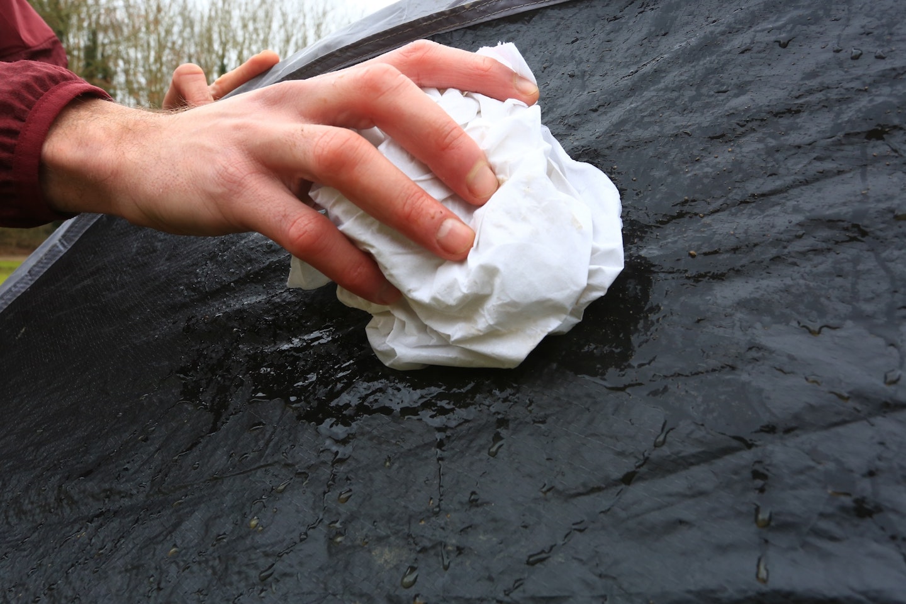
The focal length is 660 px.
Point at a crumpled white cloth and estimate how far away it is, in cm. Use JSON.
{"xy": [508, 250], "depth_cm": 25.6}
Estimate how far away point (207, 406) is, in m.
0.325
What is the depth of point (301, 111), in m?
0.302
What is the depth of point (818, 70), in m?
0.300
